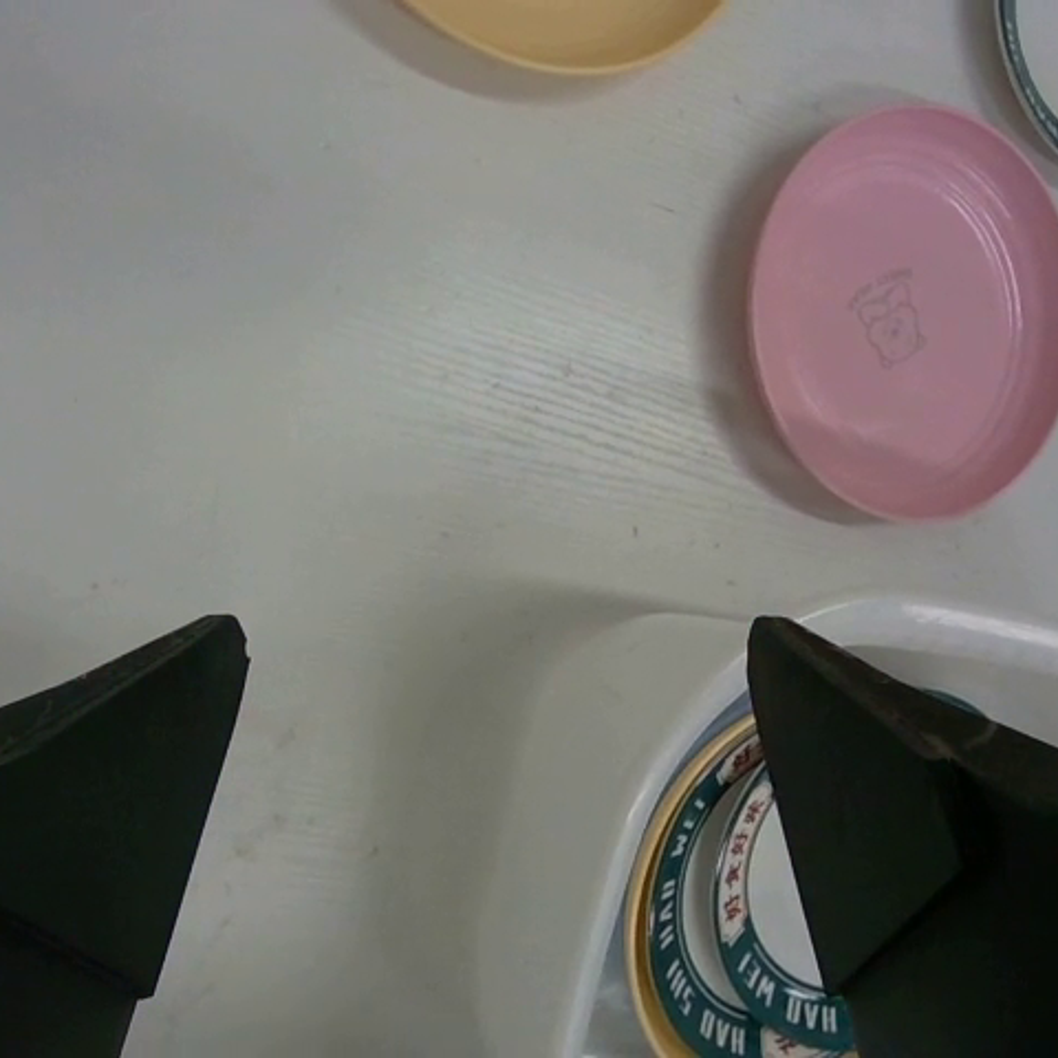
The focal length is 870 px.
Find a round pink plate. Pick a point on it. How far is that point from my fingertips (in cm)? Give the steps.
Where the fingertips would meet: at (507, 635), depth ≈ 14.9 cm
Round pink plate: at (915, 292), depth ≈ 43.3 cm
Ahead = object depth − fingertip depth = 43.3 − 14.9 = 28.4 cm
Right of the fingertips ≈ 19.5 cm
Down from the fingertips ≈ -14.2 cm
Straight-line distance = √(ahead² + right² + down²) = √(28.4² + 19.5² + (-14.2)²) = 37.3 cm
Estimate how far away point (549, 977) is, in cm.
25.1
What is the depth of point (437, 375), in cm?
36.0
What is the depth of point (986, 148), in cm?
42.1
